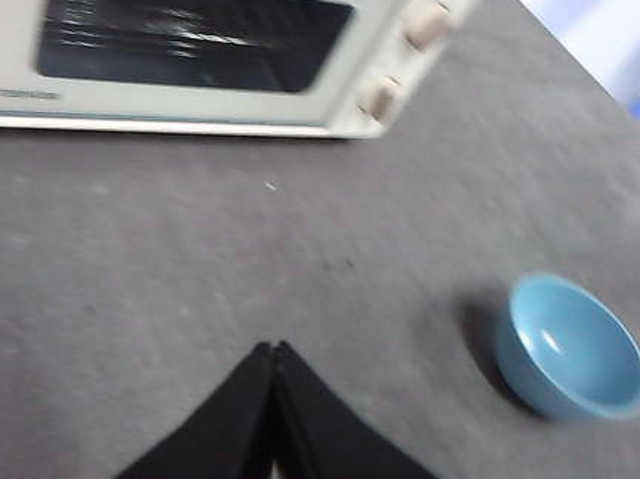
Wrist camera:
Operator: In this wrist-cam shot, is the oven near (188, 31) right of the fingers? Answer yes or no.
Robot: no
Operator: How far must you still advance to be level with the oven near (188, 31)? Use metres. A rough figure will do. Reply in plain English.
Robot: 0.37 meters more.
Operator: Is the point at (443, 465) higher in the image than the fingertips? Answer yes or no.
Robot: No.
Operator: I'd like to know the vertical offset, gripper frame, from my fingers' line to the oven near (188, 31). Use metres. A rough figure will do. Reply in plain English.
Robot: Jog 0.04 meters up.
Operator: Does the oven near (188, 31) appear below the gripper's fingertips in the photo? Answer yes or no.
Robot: No.
